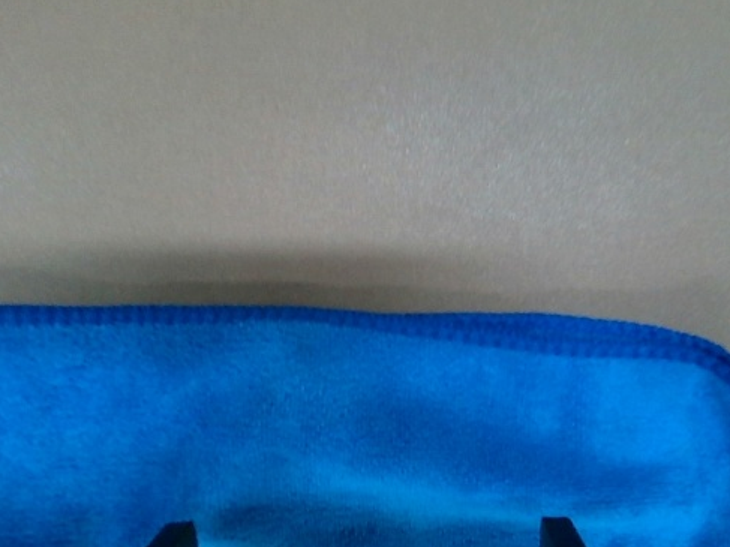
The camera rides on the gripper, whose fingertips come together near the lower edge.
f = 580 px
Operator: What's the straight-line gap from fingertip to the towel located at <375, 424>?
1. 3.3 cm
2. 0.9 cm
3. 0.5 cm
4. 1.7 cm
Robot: 1
